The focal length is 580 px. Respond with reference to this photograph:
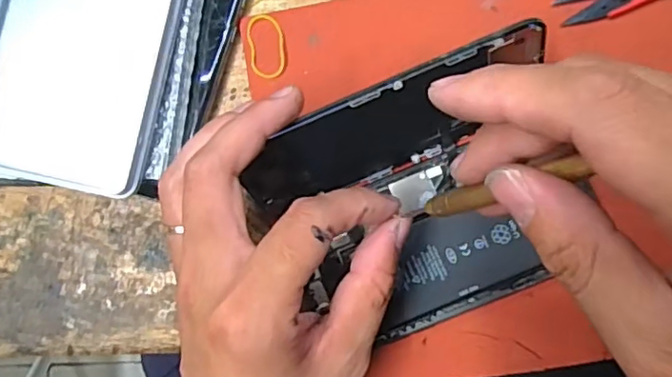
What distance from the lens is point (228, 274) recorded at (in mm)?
222

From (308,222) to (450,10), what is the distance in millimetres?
154

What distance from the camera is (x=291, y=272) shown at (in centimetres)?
21.4

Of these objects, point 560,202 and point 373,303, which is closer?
point 560,202

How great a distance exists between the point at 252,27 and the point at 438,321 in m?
0.182

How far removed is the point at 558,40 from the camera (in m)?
0.298

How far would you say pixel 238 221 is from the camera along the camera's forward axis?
22.7 centimetres

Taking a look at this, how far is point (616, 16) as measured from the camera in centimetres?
29.6

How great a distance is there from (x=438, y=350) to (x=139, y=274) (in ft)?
0.536

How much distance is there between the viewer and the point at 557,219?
0.164m

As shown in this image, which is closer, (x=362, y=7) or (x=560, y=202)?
(x=560, y=202)

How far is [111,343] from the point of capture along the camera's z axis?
1.044 ft

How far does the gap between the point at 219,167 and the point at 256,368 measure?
7.5 centimetres

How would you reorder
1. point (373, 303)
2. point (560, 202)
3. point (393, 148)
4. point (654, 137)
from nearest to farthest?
point (654, 137) < point (560, 202) < point (373, 303) < point (393, 148)

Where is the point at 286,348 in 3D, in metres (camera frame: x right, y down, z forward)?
(-0.018, 0.057, 0.216)

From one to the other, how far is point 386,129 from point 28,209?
20.8cm

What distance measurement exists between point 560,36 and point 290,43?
140mm

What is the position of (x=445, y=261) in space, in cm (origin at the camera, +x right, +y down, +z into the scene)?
(5.4, 3.5, 29.5)

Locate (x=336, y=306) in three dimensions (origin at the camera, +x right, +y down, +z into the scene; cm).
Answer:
(0.0, 4.7, 24.3)

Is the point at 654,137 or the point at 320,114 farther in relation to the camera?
the point at 320,114

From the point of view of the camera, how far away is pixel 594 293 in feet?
0.528

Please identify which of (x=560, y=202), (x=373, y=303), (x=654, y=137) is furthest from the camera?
(x=373, y=303)

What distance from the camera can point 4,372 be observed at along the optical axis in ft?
3.425
